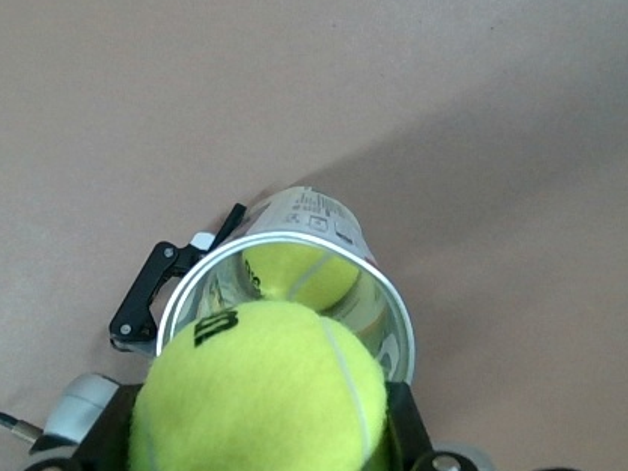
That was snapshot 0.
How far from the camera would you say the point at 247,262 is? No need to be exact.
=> 287 mm.
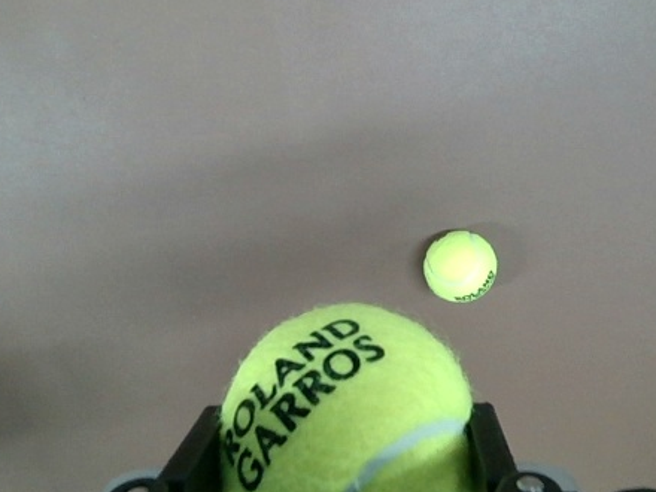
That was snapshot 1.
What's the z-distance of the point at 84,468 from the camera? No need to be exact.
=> 708 mm.
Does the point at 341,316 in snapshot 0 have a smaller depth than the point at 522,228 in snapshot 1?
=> Yes.
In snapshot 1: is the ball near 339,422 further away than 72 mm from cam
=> Yes.
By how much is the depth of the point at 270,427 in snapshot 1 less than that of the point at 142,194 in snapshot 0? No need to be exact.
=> 240 mm.
